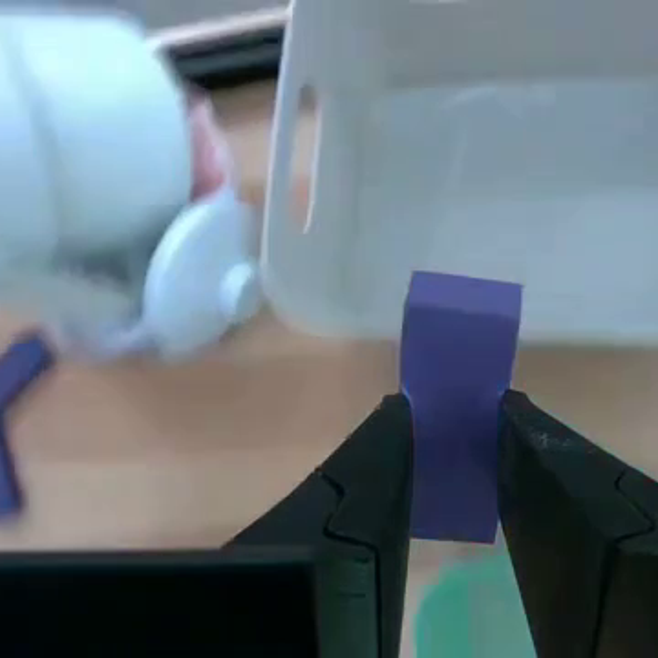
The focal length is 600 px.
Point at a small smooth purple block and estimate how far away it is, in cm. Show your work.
Pixel: (459, 322)
Edges: (437, 538), (466, 278)
Span in the image = √((466 - 437)² + (538 - 278)²) = 262 px
Physical span ≈ 4.7 cm
Distance = focal length × physical span / span in the image = 600 × 4.7 / 262 = 10.8 cm
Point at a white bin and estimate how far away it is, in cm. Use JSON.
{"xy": [585, 148], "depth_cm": 26.0}
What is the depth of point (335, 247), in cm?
25.6
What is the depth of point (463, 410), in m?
0.104
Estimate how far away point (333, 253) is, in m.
0.255
